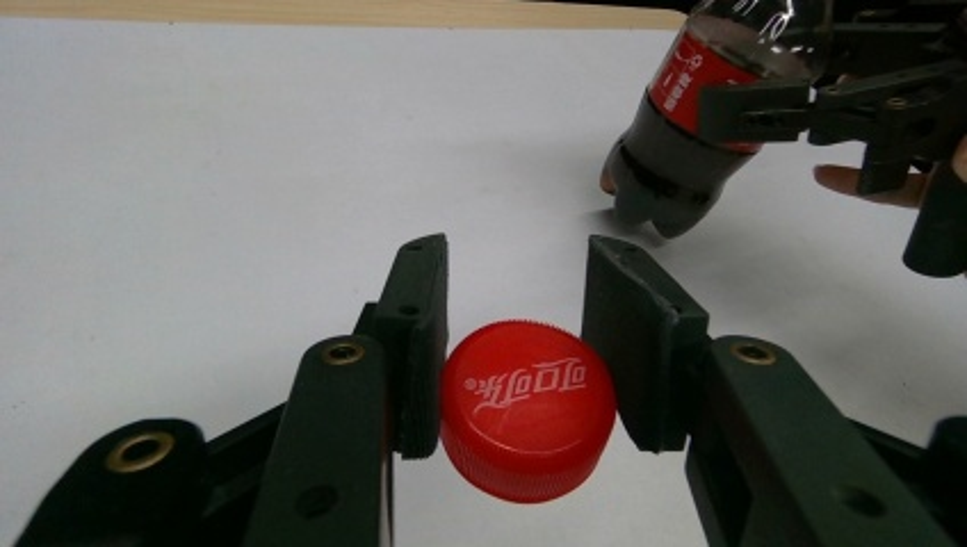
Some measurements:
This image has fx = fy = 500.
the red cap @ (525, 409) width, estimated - 0.03 m
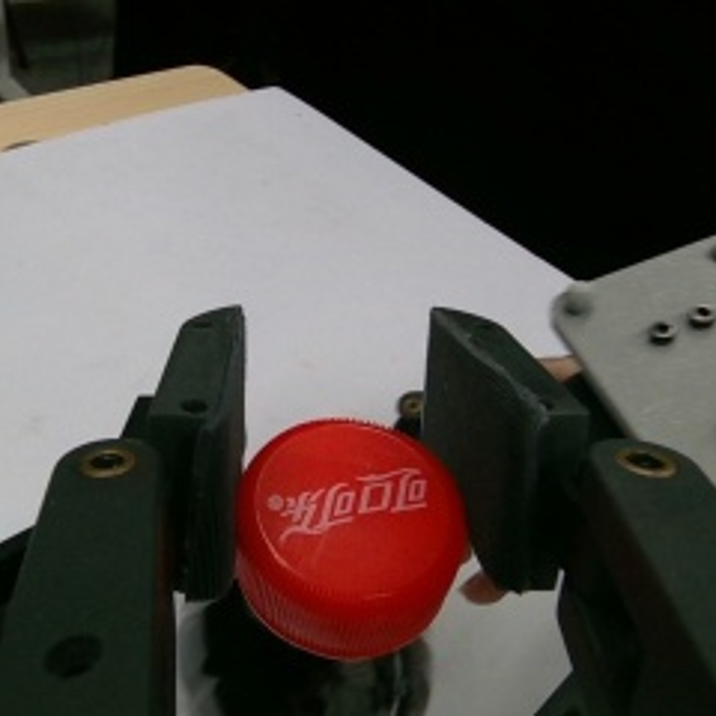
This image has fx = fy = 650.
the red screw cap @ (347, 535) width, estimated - 0.03 m
